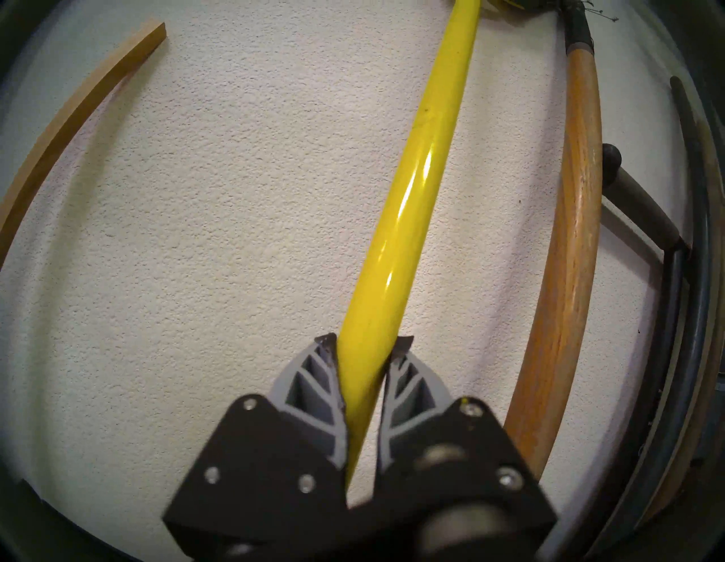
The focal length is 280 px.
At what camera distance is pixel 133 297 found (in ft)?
0.632

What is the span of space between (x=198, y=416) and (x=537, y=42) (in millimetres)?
539

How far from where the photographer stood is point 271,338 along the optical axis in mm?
207

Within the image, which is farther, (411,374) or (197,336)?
(197,336)

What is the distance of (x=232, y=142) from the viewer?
214 millimetres

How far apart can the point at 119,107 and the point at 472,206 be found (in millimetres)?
334

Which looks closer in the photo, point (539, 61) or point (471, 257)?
point (471, 257)

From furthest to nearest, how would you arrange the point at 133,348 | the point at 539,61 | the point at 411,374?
the point at 539,61
the point at 133,348
the point at 411,374

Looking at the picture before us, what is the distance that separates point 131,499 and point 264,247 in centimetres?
25.2

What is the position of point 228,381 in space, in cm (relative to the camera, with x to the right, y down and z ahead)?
(-9.9, 8.0, 19.9)

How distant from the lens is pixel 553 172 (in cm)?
26.1

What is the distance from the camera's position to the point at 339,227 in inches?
8.75

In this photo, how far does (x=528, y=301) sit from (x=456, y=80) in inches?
7.79

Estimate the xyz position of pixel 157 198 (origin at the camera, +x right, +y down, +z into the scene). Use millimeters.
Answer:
(-160, -62, 201)

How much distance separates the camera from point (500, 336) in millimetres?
237

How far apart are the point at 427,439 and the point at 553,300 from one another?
15.9cm

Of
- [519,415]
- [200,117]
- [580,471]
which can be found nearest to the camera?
[519,415]

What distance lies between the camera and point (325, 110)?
0.748 ft

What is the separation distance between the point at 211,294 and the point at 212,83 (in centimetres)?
18.4

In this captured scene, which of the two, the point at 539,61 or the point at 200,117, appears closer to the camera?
the point at 200,117

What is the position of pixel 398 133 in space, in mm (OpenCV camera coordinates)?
(35, -126, 237)

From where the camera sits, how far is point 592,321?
0.835ft

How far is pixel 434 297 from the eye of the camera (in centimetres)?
23.0
